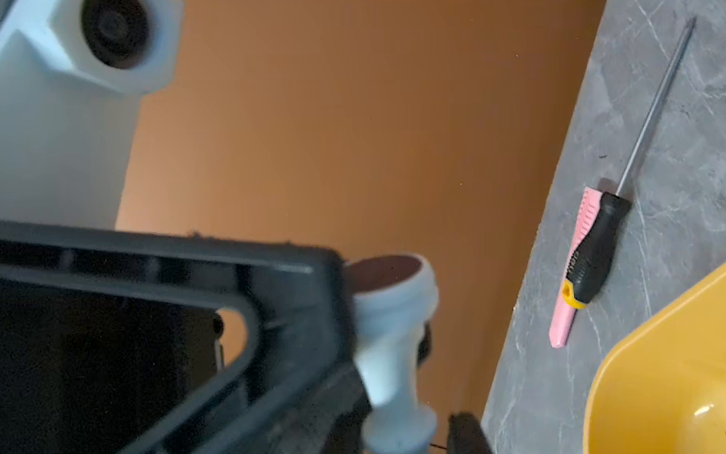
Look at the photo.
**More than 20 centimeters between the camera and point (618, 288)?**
yes

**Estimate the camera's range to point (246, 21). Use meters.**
0.606 meters

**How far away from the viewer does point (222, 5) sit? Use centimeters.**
60.1 centimeters

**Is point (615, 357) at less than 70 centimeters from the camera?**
yes

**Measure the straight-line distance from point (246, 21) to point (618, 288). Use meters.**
0.470 meters

